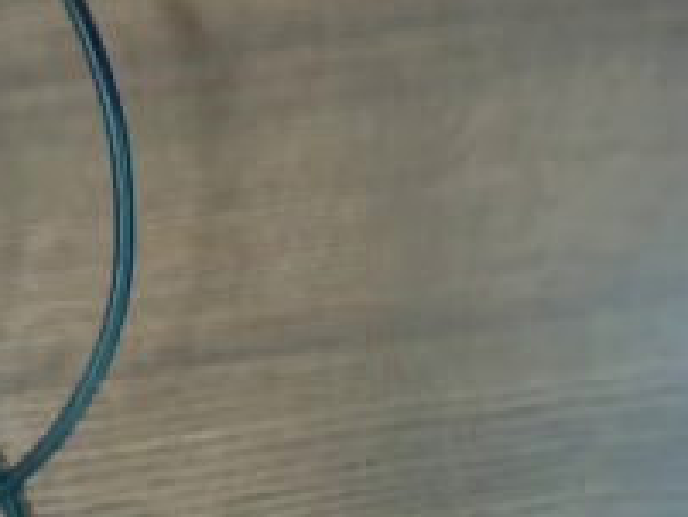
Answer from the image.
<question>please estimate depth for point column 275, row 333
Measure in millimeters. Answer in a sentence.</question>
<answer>In this image, the depth of point column 275, row 333 is roughly 229 mm.</answer>
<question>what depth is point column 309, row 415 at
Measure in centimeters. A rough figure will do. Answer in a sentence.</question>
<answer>The camera sees point column 309, row 415 at a depth of 23 cm.</answer>
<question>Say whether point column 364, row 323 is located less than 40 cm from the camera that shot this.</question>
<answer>yes</answer>
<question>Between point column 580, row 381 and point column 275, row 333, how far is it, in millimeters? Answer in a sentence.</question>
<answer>A straight line from point column 275, row 333 to point column 580, row 381 would be 65 mm long.</answer>
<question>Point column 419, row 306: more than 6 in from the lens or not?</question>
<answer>yes</answer>
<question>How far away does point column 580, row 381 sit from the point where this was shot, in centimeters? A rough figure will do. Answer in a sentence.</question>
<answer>Seen from the camera, point column 580, row 381 lies at a depth of 24 cm.</answer>
